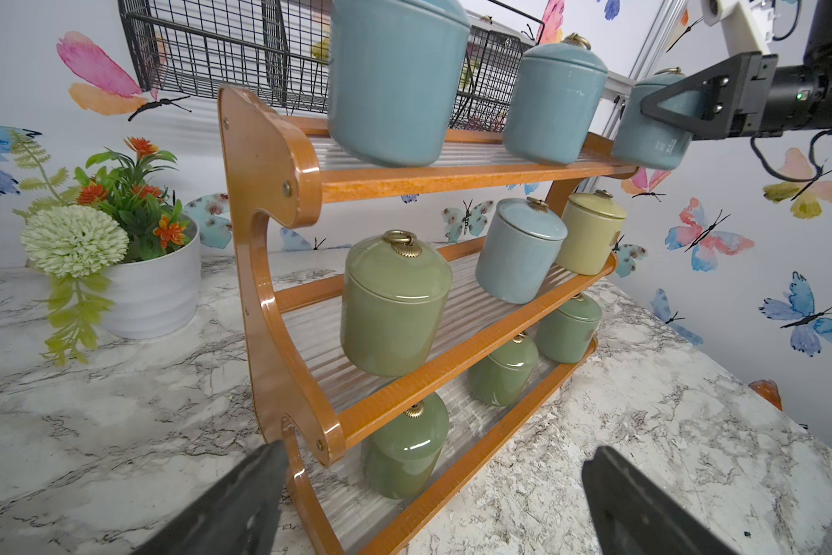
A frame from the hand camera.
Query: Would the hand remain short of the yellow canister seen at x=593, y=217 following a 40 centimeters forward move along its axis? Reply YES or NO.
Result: NO
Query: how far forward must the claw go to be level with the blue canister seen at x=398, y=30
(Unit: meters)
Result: 0.122 meters
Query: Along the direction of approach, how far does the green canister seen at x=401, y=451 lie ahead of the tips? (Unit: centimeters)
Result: 10.8 centimeters
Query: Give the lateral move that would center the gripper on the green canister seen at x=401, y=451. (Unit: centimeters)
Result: left 2.5 centimeters
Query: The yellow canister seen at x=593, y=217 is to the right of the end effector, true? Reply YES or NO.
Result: YES
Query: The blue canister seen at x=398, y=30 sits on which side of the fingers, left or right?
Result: left
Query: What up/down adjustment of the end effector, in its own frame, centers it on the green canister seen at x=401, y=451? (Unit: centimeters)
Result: down 14.7 centimeters
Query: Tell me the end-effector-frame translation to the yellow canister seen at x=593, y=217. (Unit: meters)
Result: right 0.206 meters, then down 0.032 meters, then forward 0.333 meters
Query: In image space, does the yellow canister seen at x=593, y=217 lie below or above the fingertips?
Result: above
